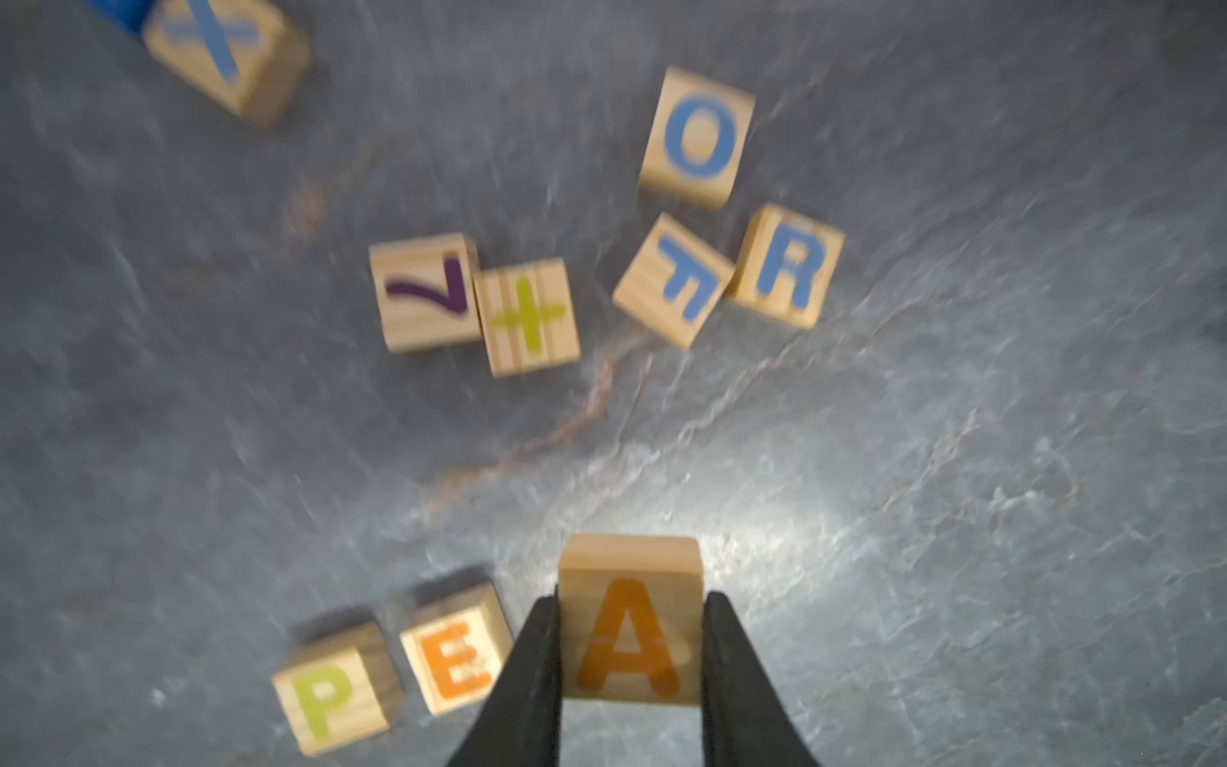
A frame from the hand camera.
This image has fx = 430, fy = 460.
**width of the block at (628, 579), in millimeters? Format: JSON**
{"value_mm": 27}

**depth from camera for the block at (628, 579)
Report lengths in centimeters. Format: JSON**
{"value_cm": 8.2}

